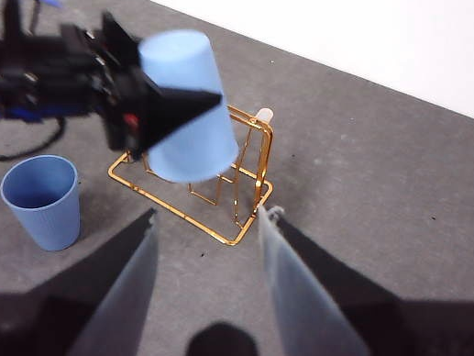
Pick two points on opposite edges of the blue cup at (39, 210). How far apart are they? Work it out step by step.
Physical size ≈ 11.6 cm
Opposite edges: (37, 156), (42, 248)
Apparent size = √((42 - 37)² + (248 - 156)²) = 92 px
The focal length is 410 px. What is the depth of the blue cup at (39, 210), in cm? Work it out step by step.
Distance = focal length × physical size / apparent size = 410 × 11.6 / 92 = 51.7 cm
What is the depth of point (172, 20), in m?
0.953
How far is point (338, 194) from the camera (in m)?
0.629
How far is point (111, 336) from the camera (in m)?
0.084
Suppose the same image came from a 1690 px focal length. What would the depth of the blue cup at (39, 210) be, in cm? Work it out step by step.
Distance = focal length × physical size / apparent size = 1690 × 11.6 / 92 = 213.1 cm
